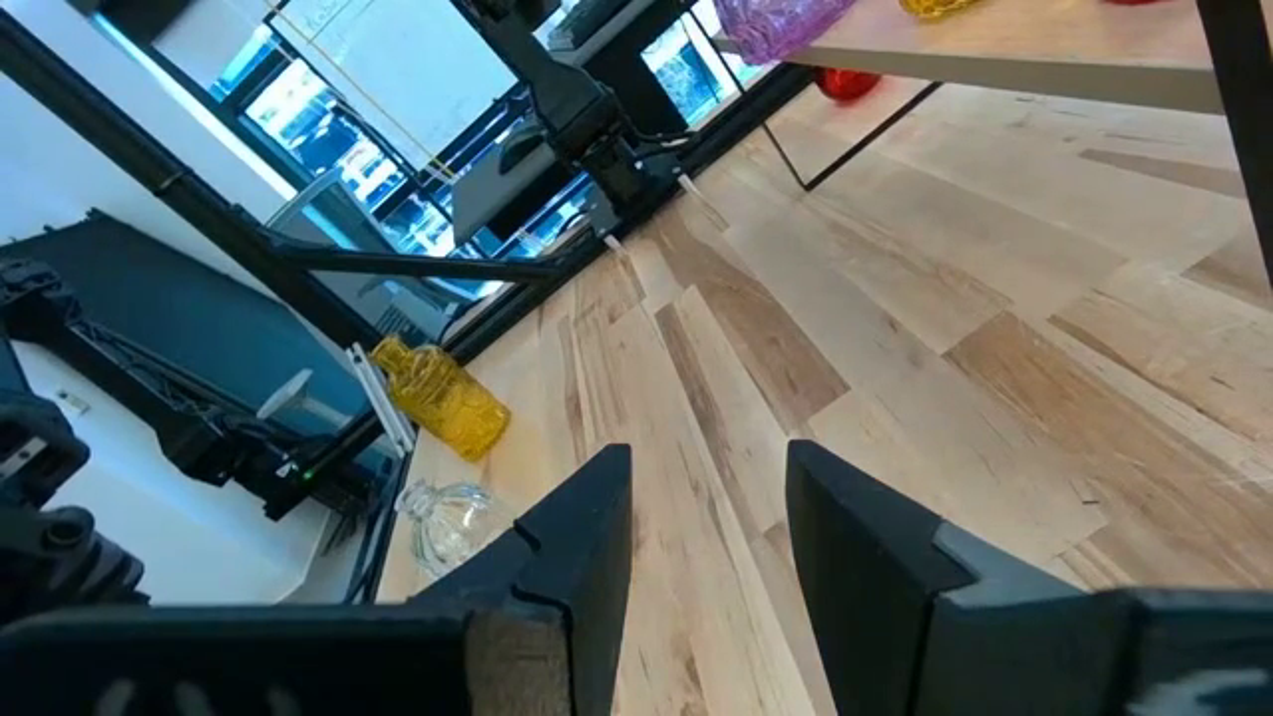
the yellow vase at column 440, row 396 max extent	5in
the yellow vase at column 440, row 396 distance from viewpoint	22in
